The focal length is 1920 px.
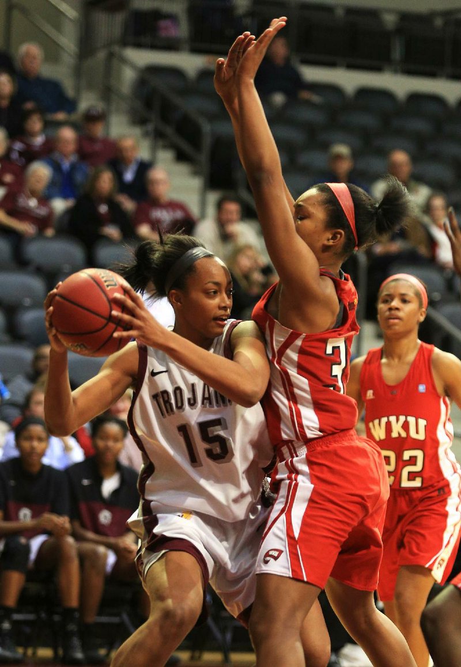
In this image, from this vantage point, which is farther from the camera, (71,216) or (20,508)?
(71,216)

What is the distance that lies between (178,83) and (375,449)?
1694cm

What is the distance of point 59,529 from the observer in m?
11.7

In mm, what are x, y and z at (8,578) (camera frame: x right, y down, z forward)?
(-1315, 1455, 11364)

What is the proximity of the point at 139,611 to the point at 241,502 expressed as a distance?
5517mm

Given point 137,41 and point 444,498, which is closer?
point 444,498

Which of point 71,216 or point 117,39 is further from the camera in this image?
point 117,39

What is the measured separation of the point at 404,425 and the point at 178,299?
243cm

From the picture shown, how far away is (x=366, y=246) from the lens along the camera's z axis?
6.72 metres

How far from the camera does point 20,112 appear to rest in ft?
64.2

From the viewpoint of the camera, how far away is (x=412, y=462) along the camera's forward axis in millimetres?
8766

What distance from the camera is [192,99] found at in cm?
2269

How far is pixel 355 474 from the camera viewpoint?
6.41m

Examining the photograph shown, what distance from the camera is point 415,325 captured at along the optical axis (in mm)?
9152

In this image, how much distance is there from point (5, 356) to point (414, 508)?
601 cm

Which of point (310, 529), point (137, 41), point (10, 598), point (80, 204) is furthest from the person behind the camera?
point (137, 41)

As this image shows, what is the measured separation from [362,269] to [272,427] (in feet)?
30.8

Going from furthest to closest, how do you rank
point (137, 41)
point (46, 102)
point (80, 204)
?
point (137, 41)
point (46, 102)
point (80, 204)

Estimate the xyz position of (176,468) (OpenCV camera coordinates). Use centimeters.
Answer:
(-19, 47, 666)

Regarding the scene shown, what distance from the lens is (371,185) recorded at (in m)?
20.3

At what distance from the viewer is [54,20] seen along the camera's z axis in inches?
1043

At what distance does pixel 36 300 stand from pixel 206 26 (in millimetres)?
10795

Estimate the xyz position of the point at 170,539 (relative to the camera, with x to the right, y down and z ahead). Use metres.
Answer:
(-0.20, 0.69, 6.41)
